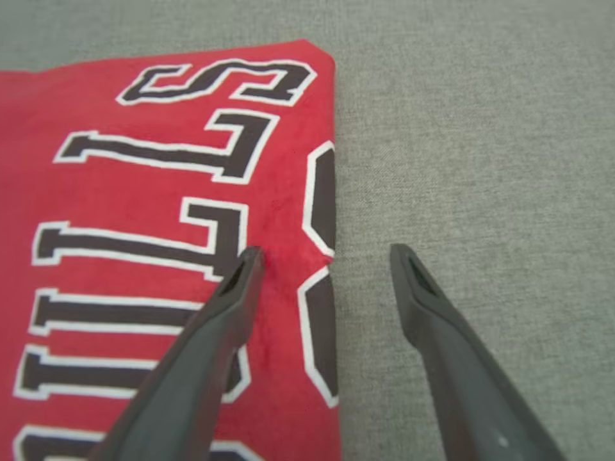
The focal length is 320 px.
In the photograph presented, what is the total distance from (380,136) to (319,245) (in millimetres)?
59

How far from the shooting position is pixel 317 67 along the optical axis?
123mm

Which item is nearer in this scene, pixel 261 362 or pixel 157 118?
pixel 261 362

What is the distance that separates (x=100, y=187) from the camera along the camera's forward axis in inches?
3.75

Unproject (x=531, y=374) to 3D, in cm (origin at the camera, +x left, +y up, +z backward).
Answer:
(-7.0, -4.5, -9.5)

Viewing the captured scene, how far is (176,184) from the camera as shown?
3.90 inches

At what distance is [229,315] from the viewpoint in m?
0.080

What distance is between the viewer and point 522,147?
0.409 ft

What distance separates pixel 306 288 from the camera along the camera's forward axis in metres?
0.095

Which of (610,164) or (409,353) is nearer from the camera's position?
(409,353)

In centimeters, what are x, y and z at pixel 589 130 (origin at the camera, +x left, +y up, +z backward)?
(-11.9, 4.2, -12.7)

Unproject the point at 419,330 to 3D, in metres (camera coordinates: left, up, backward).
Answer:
(-0.030, -0.027, -0.083)

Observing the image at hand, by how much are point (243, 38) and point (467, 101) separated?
0.367 feet

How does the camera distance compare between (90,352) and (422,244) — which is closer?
(90,352)

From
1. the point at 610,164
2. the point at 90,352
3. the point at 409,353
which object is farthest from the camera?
the point at 610,164

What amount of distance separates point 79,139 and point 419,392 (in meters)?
0.134

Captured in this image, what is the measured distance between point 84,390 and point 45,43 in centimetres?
19.2

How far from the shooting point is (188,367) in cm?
6.6

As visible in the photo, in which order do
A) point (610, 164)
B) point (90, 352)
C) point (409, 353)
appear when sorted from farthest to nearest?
point (610, 164), point (409, 353), point (90, 352)

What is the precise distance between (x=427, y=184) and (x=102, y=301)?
0.371 ft

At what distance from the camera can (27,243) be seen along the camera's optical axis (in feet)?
0.299

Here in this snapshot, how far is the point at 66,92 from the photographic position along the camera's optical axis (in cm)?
11.8

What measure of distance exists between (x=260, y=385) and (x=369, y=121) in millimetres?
107
